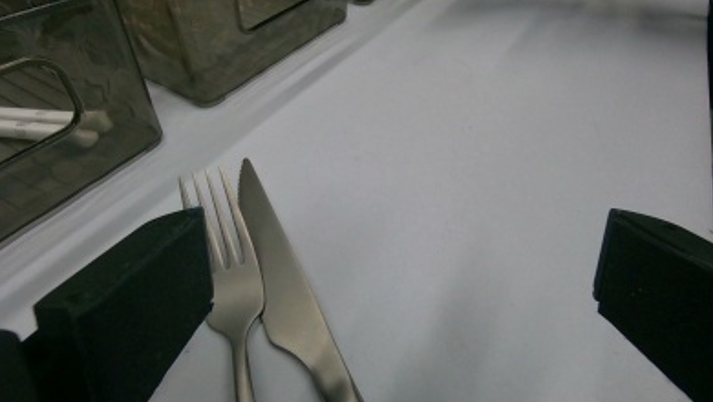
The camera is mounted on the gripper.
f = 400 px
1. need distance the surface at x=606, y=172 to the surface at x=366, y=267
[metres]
Approximately 0.146 metres
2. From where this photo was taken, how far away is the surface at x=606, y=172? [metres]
Approximately 0.211 metres
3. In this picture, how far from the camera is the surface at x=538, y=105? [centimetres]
Approximately 24.9 centimetres
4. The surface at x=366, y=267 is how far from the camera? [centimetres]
Approximately 16.5 centimetres
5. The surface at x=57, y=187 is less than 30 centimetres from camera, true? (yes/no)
Yes
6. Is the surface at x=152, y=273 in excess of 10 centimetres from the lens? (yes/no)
No
